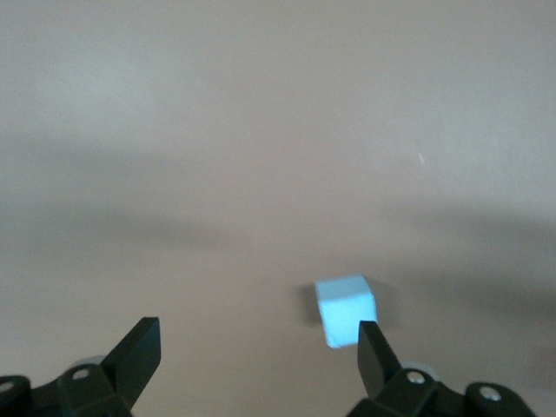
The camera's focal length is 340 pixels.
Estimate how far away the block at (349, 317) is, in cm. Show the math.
True size ≈ 7.8 cm
Edge pixels: (340, 277), (355, 343)
Size in the image = √((355 − 340)² + (343 − 277)²) = 68 px
Distance = focal length × true size / size in the image = 340 × 7.8 / 68 = 39.0 cm
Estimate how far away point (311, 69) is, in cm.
37.7
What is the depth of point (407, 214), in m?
0.402
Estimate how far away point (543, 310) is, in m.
0.415
